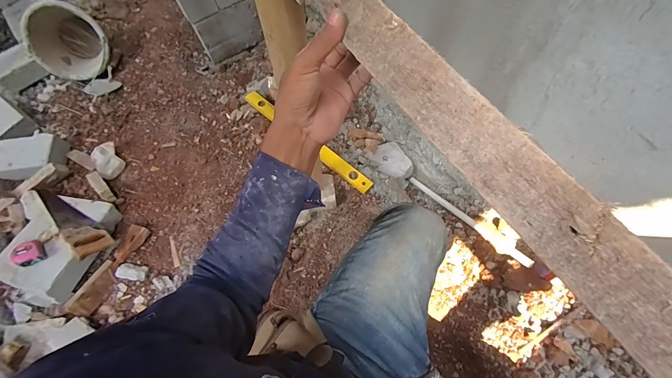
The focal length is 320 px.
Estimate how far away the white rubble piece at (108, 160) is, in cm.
110.1
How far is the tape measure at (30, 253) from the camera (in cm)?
85.5
